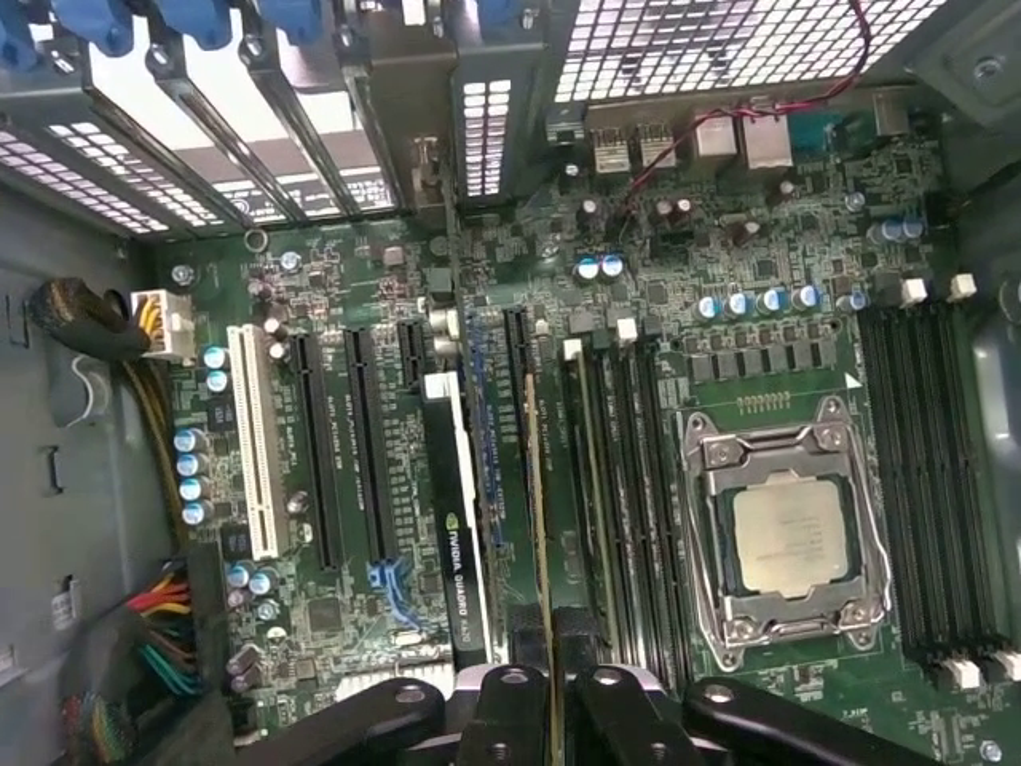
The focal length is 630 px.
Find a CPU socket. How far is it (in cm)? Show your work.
Position in the image: (793, 535)
Edge pixels: (767, 428), (800, 639)
Span in pixels = √((800 − 767)² + (639 − 428)²) = 214 px
Real span ≈ 8.4 cm
Depth = focal length × real span ÷ span in pixels = 630 × 8.4 ÷ 214 = 24.7 cm
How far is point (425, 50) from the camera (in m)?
0.141
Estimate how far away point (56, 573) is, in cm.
18.0
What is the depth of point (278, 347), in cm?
23.5
